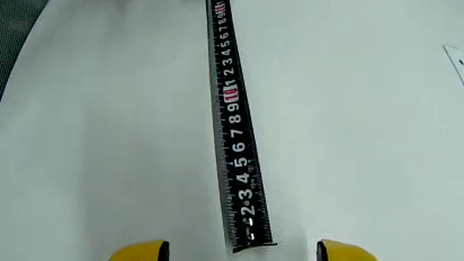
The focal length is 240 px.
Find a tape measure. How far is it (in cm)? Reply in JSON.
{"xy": [246, 218], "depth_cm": 13.1}
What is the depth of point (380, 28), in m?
0.227
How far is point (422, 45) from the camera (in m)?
0.227
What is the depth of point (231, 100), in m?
0.164
